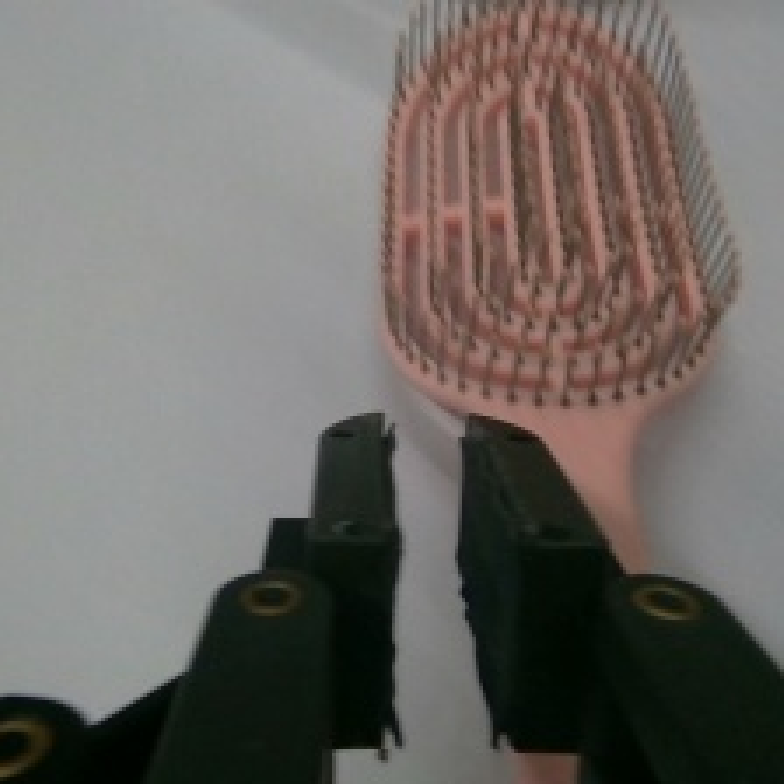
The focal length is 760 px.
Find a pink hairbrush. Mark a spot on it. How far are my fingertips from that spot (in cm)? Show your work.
Where the fingertips would meet: pixel (409, 464), depth ~ 11.2 cm
Pink hairbrush: pixel (558, 253), depth ~ 16.3 cm
Forward = object depth - fingertip depth = 16.3 - 11.2 = 5.1 cm
Right of the fingertips ~ 3.6 cm
Down from the fingertips ~ -4.2 cm
Total distance = sqrt(forward**2 + right**2 + down**2) = sqrt(5.1**2 + 3.6**2 + (-4.2)**2) = 7.5 cm
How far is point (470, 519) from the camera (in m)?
0.096
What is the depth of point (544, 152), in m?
0.178
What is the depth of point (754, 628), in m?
0.135
